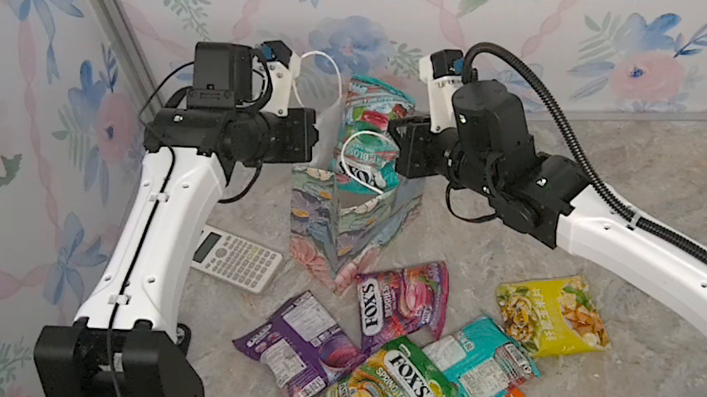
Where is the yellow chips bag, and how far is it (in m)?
(556, 316), 0.941 m
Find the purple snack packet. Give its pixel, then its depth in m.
(303, 346), 0.891 m
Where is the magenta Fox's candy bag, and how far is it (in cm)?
(406, 301), 92.7 cm
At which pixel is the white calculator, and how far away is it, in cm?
(225, 256), 100.8 cm
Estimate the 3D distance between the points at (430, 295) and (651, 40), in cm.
62.8
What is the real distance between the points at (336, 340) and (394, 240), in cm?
20.1
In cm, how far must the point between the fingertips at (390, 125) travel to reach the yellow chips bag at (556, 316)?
39.7
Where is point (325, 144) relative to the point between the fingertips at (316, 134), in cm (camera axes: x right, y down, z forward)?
0.7, 1.1, 3.7
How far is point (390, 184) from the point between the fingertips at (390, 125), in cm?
7.7
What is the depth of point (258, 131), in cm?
69.2
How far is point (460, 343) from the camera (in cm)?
90.1
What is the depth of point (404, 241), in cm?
104.6
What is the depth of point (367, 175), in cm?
81.9
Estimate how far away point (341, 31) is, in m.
1.120
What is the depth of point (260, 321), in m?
0.953
